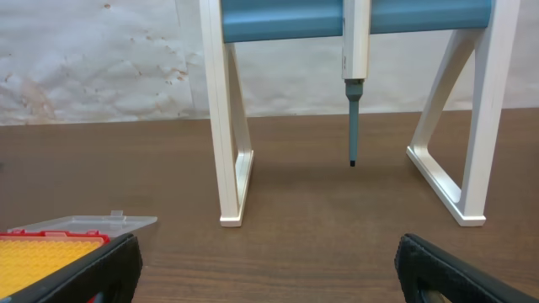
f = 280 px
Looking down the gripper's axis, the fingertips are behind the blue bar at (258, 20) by 235 millimeters.
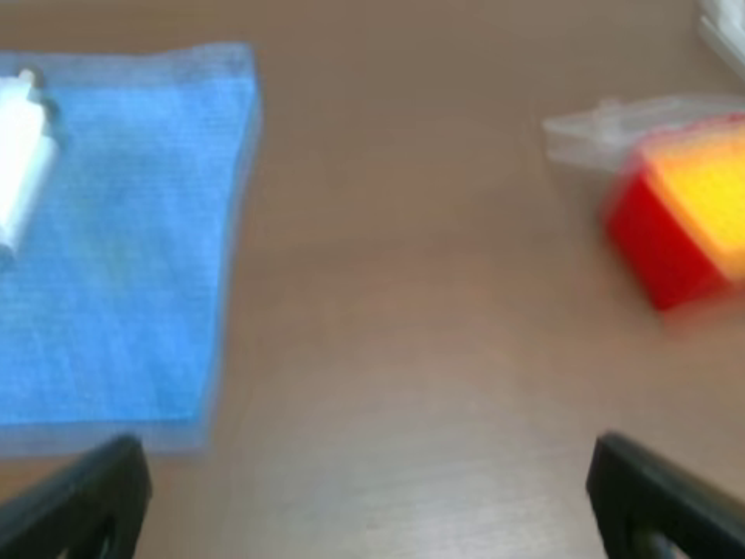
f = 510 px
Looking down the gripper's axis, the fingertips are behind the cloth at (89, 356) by 149 millimeters.
